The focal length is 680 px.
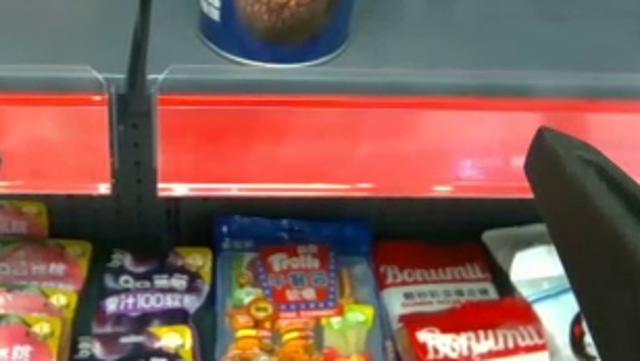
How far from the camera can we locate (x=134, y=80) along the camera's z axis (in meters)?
0.264

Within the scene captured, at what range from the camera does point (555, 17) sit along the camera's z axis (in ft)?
1.082

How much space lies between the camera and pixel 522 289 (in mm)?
698

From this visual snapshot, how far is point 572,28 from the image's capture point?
0.324 m

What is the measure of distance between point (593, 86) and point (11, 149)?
23.0 cm

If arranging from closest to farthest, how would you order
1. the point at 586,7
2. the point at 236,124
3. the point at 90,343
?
the point at 236,124 → the point at 586,7 → the point at 90,343

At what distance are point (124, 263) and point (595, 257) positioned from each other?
2.084 ft

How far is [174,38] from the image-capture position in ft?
0.916

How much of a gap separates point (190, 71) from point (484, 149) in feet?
0.392

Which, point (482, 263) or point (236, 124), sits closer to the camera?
point (236, 124)

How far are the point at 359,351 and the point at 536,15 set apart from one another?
392 mm

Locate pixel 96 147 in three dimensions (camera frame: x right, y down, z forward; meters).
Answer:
(-0.086, -0.013, 0.254)

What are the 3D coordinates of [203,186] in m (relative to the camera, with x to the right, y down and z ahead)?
(-0.047, 0.002, 0.265)

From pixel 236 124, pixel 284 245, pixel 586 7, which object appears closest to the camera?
pixel 236 124

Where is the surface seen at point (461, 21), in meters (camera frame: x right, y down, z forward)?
(0.062, -0.071, 0.317)

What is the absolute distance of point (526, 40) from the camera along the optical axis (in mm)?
310

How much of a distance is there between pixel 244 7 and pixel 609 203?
17.6cm

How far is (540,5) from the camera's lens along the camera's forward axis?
1.110ft

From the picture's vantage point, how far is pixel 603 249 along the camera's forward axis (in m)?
0.109

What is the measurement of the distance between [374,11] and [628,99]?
0.110 m

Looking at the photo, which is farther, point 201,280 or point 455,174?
point 201,280

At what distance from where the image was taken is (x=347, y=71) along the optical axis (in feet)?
0.886

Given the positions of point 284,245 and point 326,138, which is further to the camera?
point 284,245
